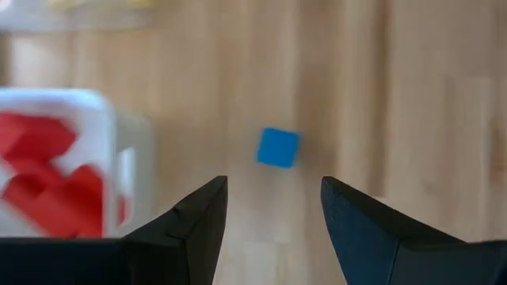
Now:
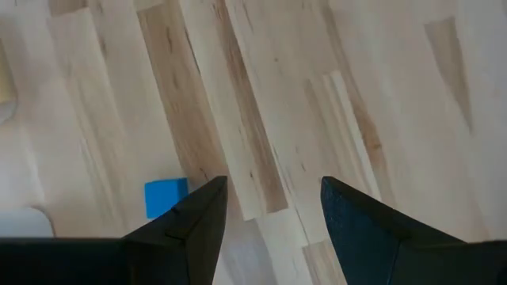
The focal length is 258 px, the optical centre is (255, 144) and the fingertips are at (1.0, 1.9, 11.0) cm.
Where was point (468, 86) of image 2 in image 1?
out of view
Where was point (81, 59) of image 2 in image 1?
out of view
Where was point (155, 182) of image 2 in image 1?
[272, 130]
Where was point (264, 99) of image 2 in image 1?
[400, 85]
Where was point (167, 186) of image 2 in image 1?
[282, 137]
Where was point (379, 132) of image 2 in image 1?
out of view
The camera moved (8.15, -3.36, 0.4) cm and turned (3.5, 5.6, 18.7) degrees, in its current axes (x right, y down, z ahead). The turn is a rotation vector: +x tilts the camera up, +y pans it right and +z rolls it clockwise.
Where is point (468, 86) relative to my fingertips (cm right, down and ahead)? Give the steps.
In image 1: out of view, so can't triangulate
Depth by eye ≈ 25.4 cm
Right of the camera ≈ 21.4 cm
Down from the camera ≈ -5.8 cm
Offset = (right, down, depth) - fingertips = (21.4, -5.8, 25.4) - (1.0, 1.9, 11.0) = (20.4, -7.7, 14.4) cm
Would the fingertips close on that exact spot? no
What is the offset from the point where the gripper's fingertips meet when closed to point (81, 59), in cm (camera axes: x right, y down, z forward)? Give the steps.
In image 1: out of view, so can't triangulate
Depth by eye ≈ 25.4 cm
Right of the camera ≈ -17.3 cm
Down from the camera ≈ -8.5 cm
Offset = (right, down, depth) - fingertips = (-17.3, -8.5, 25.4) - (1.0, 1.9, 11.0) = (-18.3, -10.4, 14.4) cm
Would the fingertips close on that exact spot? no
